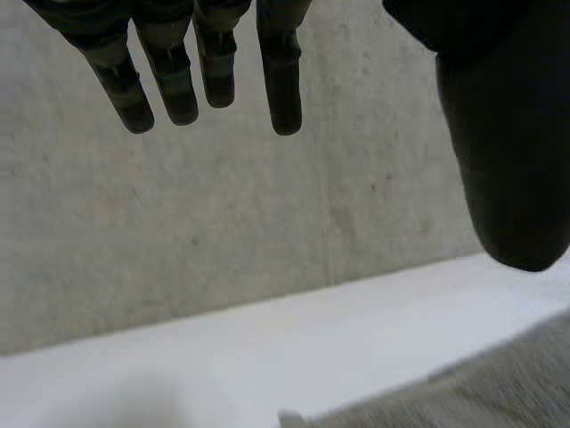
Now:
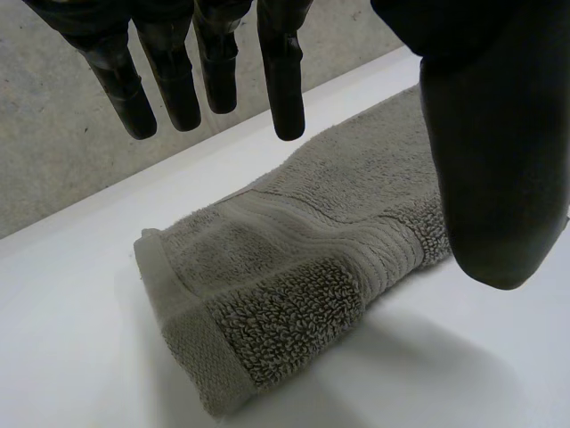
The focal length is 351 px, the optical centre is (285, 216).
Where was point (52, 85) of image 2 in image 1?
[31, 162]
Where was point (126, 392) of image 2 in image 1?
out of view
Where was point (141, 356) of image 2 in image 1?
out of view
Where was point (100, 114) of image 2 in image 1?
[79, 204]
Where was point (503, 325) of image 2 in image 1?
out of view
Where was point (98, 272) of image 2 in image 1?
out of view
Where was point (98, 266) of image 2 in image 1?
out of view
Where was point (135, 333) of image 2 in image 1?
out of view
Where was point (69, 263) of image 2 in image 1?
out of view
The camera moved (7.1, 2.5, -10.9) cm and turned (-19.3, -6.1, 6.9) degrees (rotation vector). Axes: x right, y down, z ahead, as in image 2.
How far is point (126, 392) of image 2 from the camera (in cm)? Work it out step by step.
Match in image 1: out of view, so can't triangulate
Estimated depth ~ 16.2 cm
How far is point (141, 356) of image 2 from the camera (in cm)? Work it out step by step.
Match in image 1: out of view, so can't triangulate
Estimated depth ~ 18.0 cm
